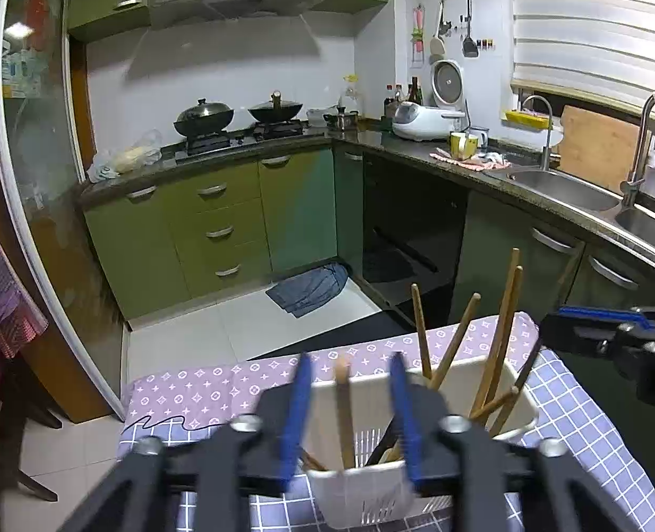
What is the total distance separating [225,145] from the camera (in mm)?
1515

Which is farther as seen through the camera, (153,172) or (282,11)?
(282,11)

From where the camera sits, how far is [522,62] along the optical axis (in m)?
1.09

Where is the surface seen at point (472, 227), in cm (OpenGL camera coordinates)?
(44.7, 12.4, -94.4)

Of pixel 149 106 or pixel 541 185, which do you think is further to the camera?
pixel 149 106

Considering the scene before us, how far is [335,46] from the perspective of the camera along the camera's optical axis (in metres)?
1.86

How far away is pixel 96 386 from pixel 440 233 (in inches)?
55.02

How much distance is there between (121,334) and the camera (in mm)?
1438

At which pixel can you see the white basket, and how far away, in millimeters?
(342, 497), 163 millimeters

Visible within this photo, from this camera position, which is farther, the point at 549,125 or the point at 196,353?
the point at 196,353

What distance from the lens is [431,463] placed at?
0.214ft

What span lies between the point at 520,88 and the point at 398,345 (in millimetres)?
1432

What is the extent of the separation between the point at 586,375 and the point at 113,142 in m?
2.38

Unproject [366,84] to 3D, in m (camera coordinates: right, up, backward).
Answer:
(0.239, 1.212, -1.924)

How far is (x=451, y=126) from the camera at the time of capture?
4.396ft

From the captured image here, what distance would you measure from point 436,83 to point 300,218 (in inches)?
40.46

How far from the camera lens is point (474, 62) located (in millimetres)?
1263

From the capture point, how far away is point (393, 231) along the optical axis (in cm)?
136.8
